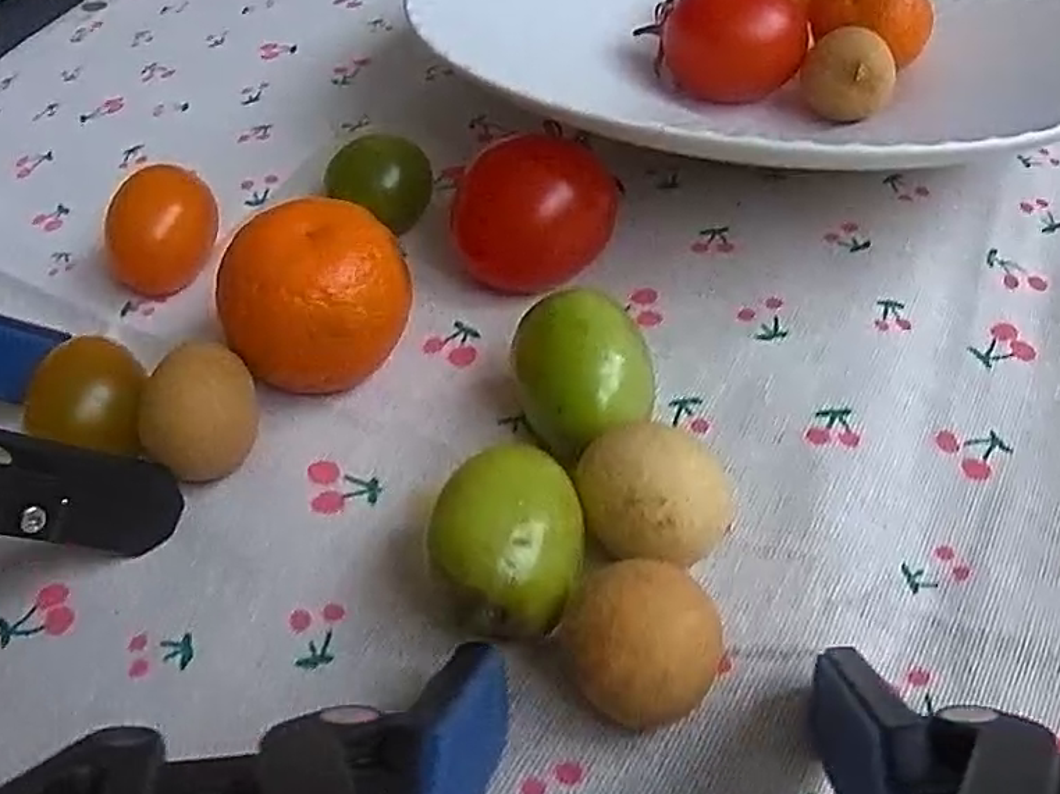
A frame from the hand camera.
> Shove the small round brown fruit seen at (198,399) toward the red tomato seen at (539,205): does it go right or left in this picture?
right
> In a horizontally mirrored copy of this shot, the small round tan-yellow fruit seen at (639,632) sits on which side of the small round brown fruit seen at (198,399), right or left?
left
> Imagine walking toward the camera from a point far beyond both objects along its line of sight. Which would you reach first, the small round tan-yellow fruit seen at (639,632) or the red tomato seen at (539,205)?
the red tomato
> If I tell someone to run a cable straight from the camera to one object, which needs more cable, the small round tan-yellow fruit seen at (639,632) or the red tomato seen at (539,205)?
the red tomato
> If you crop this photo from the bottom edge upward, is the small round tan-yellow fruit seen at (639,632) the last of the two to be cut away, compared with the red tomato seen at (539,205)?
no
